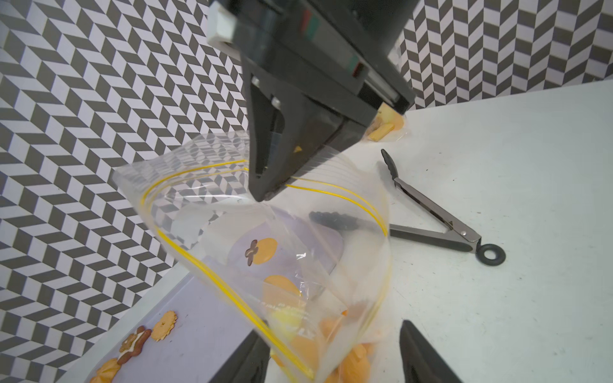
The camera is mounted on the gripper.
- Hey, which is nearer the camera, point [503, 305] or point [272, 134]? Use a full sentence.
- Of the two, point [503, 305] and point [272, 134], the one nearest the camera is point [272, 134].
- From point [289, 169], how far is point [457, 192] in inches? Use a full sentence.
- Measured point to point, point [289, 169] and point [457, 192] are 10.1 inches apart.
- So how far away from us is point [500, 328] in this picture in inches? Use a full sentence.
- From the lens, point [500, 328] is about 6.8 inches away.
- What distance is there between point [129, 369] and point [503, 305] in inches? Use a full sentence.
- Point [129, 369] and point [503, 305] are 18.8 inches apart.
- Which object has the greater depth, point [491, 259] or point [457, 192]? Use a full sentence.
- Between point [491, 259] and point [457, 192], the one lying at greater depth is point [457, 192].
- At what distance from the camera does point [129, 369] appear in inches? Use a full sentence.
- As far as I can tell, point [129, 369] is 12.2 inches from the camera.
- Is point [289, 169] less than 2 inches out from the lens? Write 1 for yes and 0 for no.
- 0
